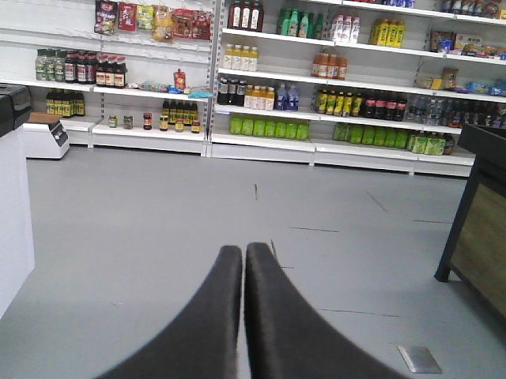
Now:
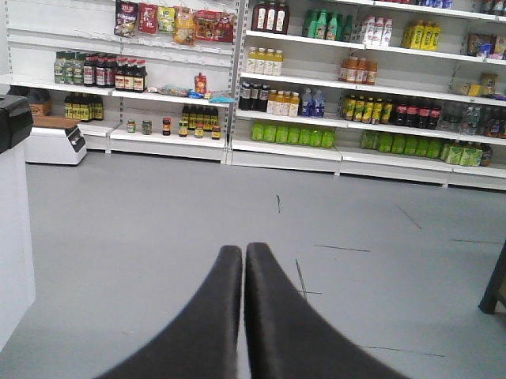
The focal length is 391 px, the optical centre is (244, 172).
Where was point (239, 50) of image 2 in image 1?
[217, 47]
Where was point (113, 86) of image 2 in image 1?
[94, 82]
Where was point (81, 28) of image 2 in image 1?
[61, 26]
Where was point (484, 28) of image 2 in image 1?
[445, 25]
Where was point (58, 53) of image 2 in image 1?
[39, 50]
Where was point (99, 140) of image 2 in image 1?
[81, 135]
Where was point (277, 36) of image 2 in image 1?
[252, 34]
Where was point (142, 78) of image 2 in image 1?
[123, 74]
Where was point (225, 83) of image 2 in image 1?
[204, 79]
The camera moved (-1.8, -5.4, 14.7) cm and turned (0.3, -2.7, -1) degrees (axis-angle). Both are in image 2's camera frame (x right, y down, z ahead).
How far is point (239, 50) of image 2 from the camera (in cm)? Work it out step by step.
Match in image 1: (217, 47)
Lens distortion: small
Corrected for the turn = (217, 47) rotated by (-0.3, 2.7, 1) degrees = (238, 49)
Disparity in x = 238 − 239 = -1 px, too small to triangulate
Depth ≈ 309.8 cm
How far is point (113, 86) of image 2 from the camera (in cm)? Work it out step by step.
Match in image 1: (94, 82)
Lens distortion: small
Corrected for the turn = (94, 82) rotated by (-0.3, 2.7, 1) degrees = (116, 83)
Disparity in x = 116 − 113 = 3 px, too small to triangulate
Depth ≈ 304.5 cm
